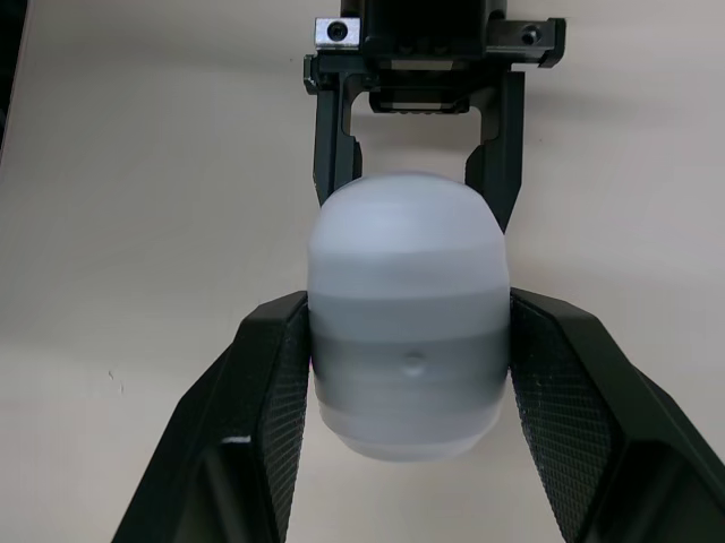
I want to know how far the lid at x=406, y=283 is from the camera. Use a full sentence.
The distance between the lens and the lid at x=406, y=283 is 0.078 metres.

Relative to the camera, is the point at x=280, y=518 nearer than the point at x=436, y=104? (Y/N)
Y

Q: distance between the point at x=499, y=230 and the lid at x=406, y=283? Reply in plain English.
Straight-line distance, the point at x=499, y=230 to the lid at x=406, y=283: 0.026 metres.

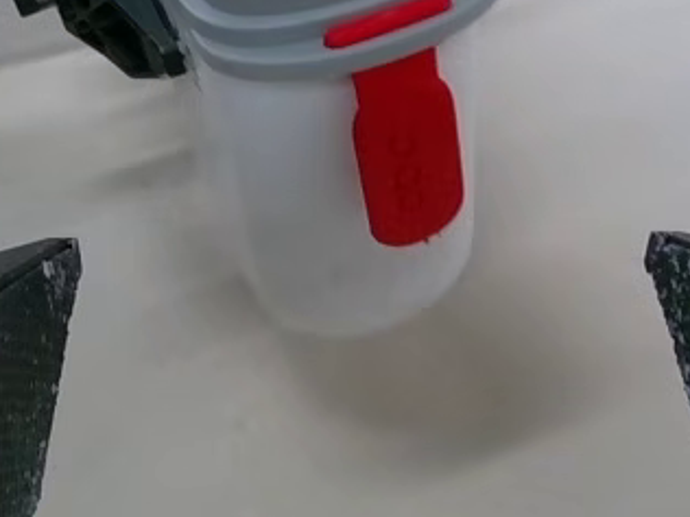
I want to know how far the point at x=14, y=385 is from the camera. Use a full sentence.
The distance between the lens and the point at x=14, y=385 is 0.078 metres.

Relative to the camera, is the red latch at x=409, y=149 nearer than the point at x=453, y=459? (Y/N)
Y

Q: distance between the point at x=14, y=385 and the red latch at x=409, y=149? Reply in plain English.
Straight-line distance, the point at x=14, y=385 to the red latch at x=409, y=149: 0.070 metres.

